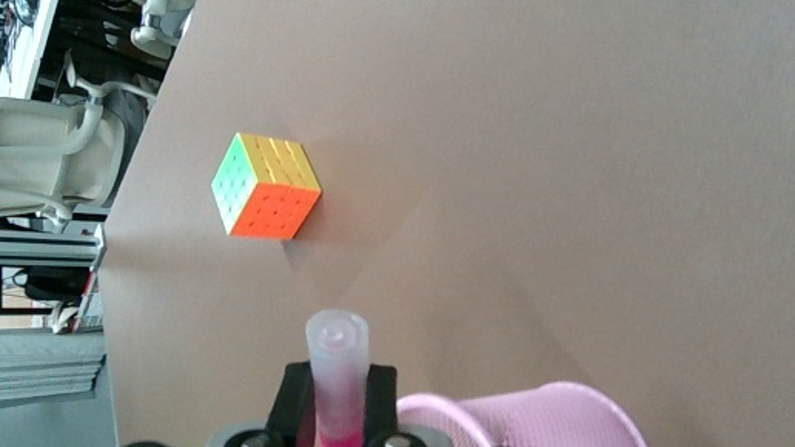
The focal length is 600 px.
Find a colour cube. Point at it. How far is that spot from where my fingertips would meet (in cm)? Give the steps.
Where the fingertips would meet: pixel (339, 425), depth: about 16.4 cm
Colour cube: pixel (265, 185), depth: about 45.4 cm
Ahead = object depth - fingertip depth = 45.4 - 16.4 = 29.0 cm
Right of the fingertips: about -7.4 cm
Down from the fingertips: about -7.3 cm
Total distance = sqrt(ahead^2 + right^2 + down^2) = sqrt(29.0^2 + (-7.4)^2 + (-7.3)^2) = 30.8 cm
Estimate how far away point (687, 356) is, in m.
0.26
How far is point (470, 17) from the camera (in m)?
0.38
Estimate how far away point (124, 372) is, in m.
0.83
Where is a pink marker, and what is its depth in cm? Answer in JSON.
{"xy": [336, 332], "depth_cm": 15.4}
